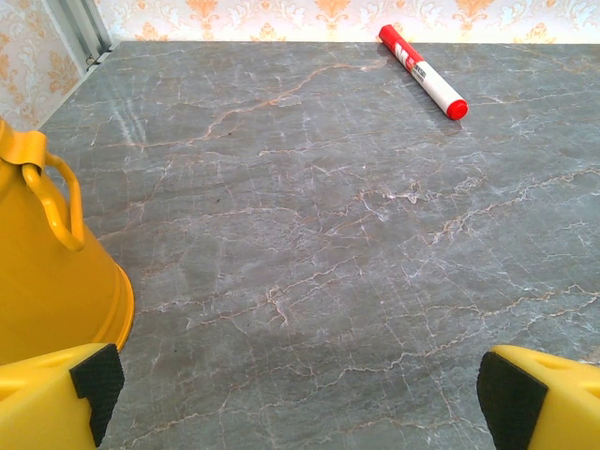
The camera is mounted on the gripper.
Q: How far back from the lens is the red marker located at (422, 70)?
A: It's about 308 mm away.
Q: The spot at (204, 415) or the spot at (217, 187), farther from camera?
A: It would be the spot at (217, 187).
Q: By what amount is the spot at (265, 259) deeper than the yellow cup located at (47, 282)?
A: I'd say 75 mm.
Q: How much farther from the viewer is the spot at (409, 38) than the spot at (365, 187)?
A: 145 mm more distance.
